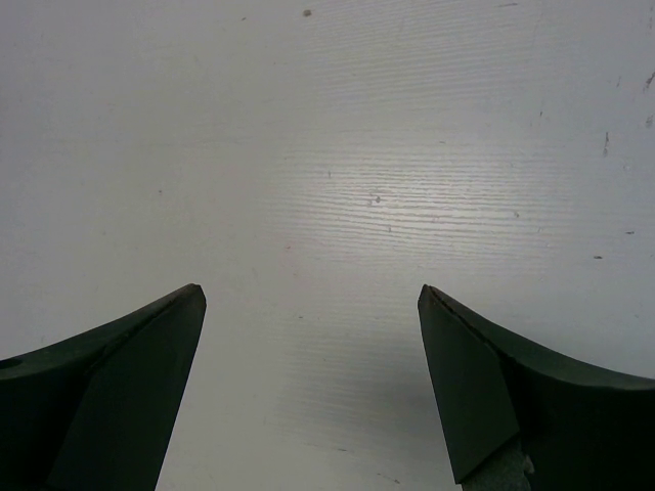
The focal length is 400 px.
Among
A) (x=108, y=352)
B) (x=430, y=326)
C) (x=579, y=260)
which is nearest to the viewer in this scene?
(x=108, y=352)

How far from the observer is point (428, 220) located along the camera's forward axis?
270 mm

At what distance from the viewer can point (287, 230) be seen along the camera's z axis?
302 mm

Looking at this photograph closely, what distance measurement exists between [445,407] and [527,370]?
51mm

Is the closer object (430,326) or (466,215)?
(430,326)

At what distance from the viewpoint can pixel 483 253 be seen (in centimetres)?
25.8

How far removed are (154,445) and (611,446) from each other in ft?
0.35

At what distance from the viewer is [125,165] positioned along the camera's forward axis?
355 millimetres

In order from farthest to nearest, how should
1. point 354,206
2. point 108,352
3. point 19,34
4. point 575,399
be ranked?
point 19,34
point 354,206
point 108,352
point 575,399

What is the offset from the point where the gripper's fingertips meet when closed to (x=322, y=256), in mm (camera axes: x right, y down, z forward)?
(3, -13, 143)

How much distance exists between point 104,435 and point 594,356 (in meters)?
0.26

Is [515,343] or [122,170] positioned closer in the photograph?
[515,343]

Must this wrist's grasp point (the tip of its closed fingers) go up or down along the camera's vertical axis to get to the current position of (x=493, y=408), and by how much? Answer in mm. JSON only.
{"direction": "down", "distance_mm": 17}

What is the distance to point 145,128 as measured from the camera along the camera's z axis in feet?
1.15

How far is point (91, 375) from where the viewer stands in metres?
0.08

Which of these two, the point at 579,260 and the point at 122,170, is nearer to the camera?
the point at 579,260

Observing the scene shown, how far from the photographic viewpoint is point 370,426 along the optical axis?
0.28 metres

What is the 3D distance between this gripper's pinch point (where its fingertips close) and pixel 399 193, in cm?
15.0

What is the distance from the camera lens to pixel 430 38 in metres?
0.28

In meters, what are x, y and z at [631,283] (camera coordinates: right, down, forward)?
(0.178, 0.019, 0.231)

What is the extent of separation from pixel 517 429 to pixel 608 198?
219 millimetres

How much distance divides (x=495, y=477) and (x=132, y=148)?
14.46 inches

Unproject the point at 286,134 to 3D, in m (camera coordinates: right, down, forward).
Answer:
(-0.032, -0.090, 0.306)

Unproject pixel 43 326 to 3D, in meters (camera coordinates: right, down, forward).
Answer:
(-0.271, 0.072, 0.377)

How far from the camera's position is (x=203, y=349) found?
32.0 centimetres

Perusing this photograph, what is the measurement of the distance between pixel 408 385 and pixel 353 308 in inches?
2.49

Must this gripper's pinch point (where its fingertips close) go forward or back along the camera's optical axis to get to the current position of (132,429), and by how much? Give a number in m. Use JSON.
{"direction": "back", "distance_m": 0.053}
